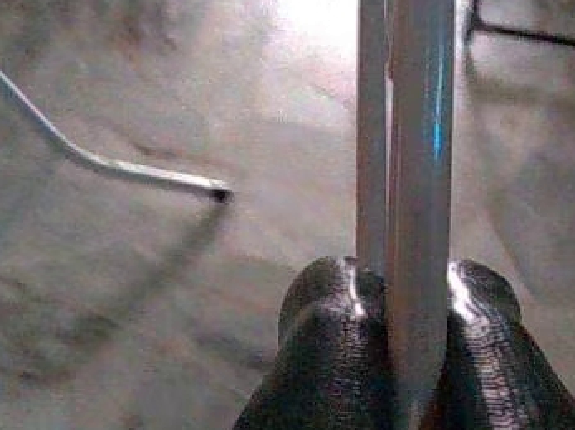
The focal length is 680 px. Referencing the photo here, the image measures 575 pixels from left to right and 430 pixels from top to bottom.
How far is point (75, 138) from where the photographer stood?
1.114 m

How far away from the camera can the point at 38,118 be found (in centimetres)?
88.5

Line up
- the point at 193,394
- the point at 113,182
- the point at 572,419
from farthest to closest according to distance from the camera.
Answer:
1. the point at 113,182
2. the point at 193,394
3. the point at 572,419

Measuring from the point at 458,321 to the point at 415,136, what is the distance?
20mm

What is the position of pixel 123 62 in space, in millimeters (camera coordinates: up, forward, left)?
(265, 1223, 283)

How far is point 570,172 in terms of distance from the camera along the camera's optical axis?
1.031 m

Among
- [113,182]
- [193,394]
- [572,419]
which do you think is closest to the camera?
[572,419]

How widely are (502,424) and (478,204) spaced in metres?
0.982

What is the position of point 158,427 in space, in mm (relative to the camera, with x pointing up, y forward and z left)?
(-263, 837, 159)

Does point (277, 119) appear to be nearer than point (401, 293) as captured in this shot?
No

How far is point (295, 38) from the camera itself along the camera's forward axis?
1248 mm

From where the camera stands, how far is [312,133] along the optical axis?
43.41 inches

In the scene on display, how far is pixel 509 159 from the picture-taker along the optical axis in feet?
3.454

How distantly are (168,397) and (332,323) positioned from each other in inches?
32.78

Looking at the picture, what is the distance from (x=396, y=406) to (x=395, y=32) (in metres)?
0.039

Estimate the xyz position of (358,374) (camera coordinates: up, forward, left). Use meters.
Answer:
(-0.015, 0.063, -0.007)

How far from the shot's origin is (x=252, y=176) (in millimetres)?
1051

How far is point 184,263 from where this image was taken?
3.163 feet

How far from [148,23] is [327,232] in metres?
0.573

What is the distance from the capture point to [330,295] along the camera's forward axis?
0.243 feet

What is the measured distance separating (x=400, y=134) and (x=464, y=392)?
0.027m

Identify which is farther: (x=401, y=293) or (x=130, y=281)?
(x=130, y=281)

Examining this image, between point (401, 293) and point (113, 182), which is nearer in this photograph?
point (401, 293)
